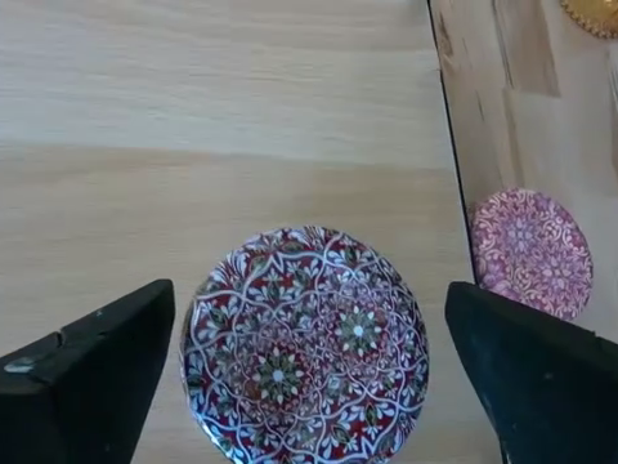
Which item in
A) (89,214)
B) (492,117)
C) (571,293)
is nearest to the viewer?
(89,214)

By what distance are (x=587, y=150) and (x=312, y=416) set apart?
0.265 m

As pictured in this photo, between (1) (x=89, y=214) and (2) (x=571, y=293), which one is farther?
(2) (x=571, y=293)

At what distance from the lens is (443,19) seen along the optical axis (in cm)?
26.4

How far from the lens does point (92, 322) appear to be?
3.05 inches

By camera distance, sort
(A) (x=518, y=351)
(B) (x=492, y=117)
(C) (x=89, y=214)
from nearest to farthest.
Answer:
1. (A) (x=518, y=351)
2. (C) (x=89, y=214)
3. (B) (x=492, y=117)

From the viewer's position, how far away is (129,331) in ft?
0.255

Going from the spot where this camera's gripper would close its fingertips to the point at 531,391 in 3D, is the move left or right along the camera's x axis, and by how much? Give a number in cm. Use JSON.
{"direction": "right", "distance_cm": 4.1}

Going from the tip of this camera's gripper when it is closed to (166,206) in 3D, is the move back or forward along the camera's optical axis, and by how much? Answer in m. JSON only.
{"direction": "forward", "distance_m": 0.024}

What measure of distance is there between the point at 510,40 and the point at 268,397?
28.4cm

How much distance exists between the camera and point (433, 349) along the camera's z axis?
0.490 ft

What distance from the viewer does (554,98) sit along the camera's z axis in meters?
0.275

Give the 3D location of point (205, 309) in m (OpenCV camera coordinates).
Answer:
(-0.022, 0.017, 0.088)

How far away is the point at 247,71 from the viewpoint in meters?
0.162

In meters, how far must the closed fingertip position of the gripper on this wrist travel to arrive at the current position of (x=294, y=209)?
0.050

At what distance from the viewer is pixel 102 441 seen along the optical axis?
69 mm

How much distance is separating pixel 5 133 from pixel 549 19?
0.330 m

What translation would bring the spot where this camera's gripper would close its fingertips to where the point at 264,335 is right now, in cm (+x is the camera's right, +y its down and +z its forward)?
(-1.1, 0.2, -2.0)

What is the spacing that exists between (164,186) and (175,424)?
0.075 meters

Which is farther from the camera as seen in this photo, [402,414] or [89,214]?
[89,214]

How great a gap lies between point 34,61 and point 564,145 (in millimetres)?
281

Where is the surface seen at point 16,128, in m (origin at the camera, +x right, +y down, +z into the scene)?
(-0.093, -0.033, 0.124)

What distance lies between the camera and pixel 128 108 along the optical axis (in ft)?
0.457

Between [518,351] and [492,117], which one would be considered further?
[492,117]

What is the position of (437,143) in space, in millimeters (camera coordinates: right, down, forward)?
(52, -36, 177)

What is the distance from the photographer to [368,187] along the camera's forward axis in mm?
163
